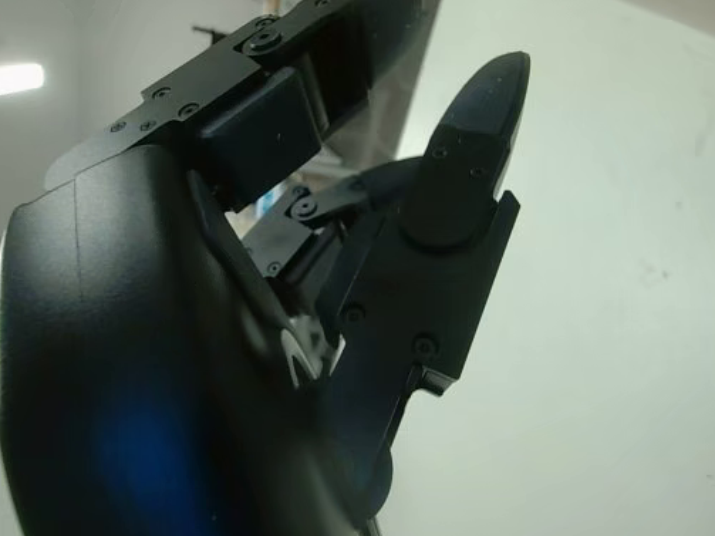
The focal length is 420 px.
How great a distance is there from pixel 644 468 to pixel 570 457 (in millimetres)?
62

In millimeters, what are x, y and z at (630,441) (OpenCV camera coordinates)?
(178, 113, 294)

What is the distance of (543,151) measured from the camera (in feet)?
1.234

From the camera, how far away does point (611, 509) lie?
1.008 feet

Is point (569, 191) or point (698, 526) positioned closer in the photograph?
point (698, 526)

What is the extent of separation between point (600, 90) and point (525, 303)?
17.9 cm

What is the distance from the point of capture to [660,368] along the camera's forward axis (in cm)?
27.6

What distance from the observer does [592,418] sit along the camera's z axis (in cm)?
32.4

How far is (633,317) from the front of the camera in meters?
0.295

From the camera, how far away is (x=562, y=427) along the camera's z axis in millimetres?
349

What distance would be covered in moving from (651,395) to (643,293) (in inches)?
2.52

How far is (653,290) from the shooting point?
11.16 inches

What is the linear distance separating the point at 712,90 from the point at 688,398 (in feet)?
0.577

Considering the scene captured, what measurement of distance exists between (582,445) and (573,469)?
0.89 inches

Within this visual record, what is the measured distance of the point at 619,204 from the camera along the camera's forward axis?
12.10 inches

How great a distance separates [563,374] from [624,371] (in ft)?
0.182

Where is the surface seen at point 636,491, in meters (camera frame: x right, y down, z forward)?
(0.180, 0.144, 0.290)

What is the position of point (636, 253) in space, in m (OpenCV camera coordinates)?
(0.183, -0.010, 0.295)

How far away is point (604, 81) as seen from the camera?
1.045ft
